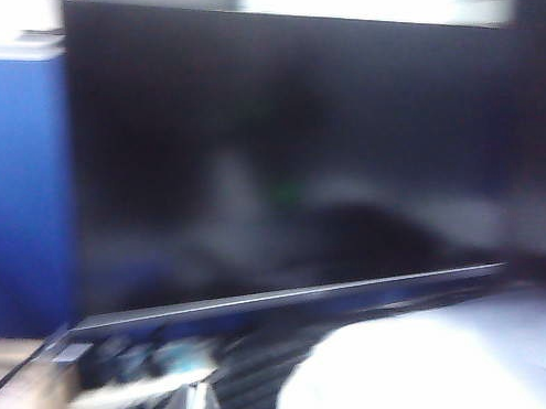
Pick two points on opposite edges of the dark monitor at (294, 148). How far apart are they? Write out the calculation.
True span ≈ 33.3 cm
Opposite edges: (288, 16), (302, 286)
Span in the image = √((302 - 288)² + (286 - 16)²) = 270 px
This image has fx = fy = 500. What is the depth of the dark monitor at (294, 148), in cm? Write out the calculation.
Depth = focal length · true span / span in the image = 500 · 33.3 / 270 = 61.7 cm
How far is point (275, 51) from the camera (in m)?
0.564
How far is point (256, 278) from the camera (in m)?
0.626
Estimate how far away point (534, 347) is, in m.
0.486
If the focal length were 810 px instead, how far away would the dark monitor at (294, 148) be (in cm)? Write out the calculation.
Depth = focal length · true span / span in the image = 810 · 33.3 / 270 = 99.9 cm
